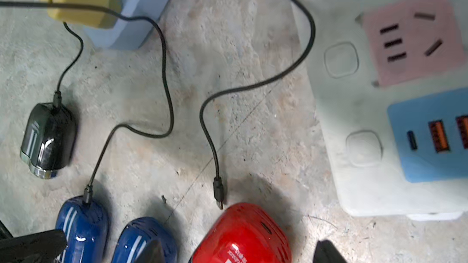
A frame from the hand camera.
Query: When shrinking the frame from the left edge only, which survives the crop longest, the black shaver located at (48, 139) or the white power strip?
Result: The white power strip.
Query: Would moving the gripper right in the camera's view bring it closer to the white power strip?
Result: Yes.
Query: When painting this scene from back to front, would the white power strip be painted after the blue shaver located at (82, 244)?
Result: Yes.
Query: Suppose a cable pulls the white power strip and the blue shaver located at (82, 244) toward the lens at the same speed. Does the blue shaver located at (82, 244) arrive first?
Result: No.
